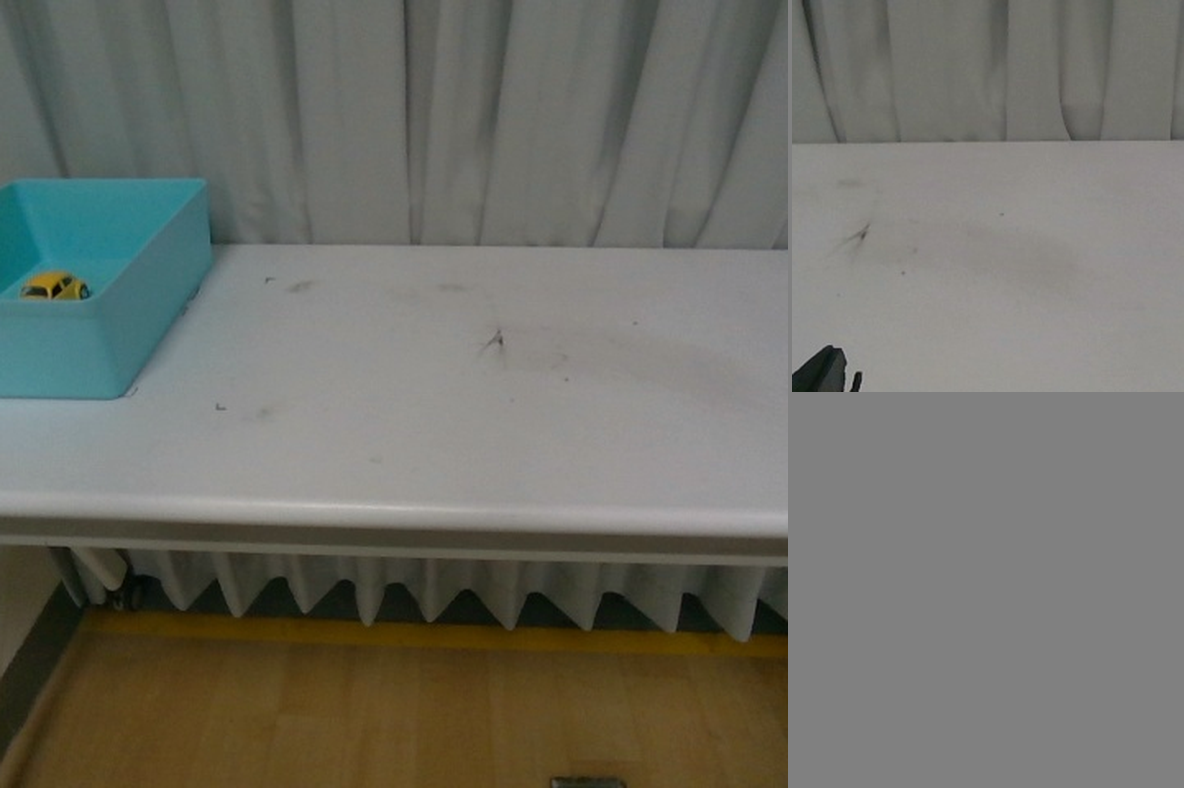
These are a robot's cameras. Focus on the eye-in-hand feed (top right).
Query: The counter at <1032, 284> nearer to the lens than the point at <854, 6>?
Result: Yes
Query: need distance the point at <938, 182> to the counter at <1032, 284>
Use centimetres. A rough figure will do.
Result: 21 centimetres
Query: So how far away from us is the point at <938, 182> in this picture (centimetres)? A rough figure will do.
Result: 69 centimetres
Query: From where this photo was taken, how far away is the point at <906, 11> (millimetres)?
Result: 663 millimetres
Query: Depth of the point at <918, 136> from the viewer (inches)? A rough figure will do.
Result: 29 inches
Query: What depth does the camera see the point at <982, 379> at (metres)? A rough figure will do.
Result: 0.45 metres
